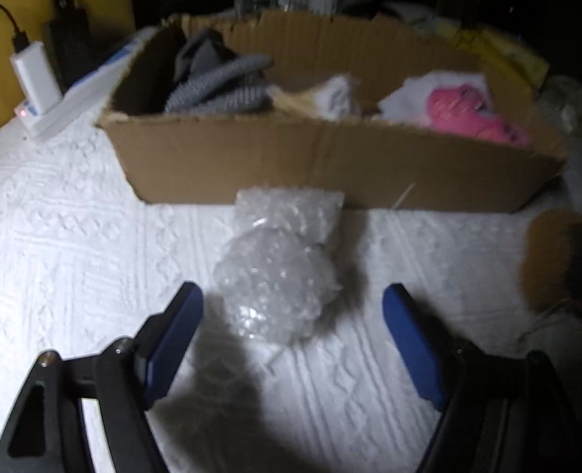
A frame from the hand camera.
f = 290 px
**What's the depth of pixel (66, 315) in this frame in millimeters? Number only.**
110

**Please report the distance between the lens and pixel (317, 175). (in millimeters) Number only.**
125

**Range to pixel (142, 49) in millimeters? Number only.**
122

**What's the depth of pixel (131, 209) in this frame in millimeters? Number only.**
146

**Can you tell if pixel (257, 385) is more than 60 mm away from the camera?**
Yes.

**Which lies at a shorter distance from the camera: pixel (315, 276) or pixel (516, 69)?**
pixel (315, 276)

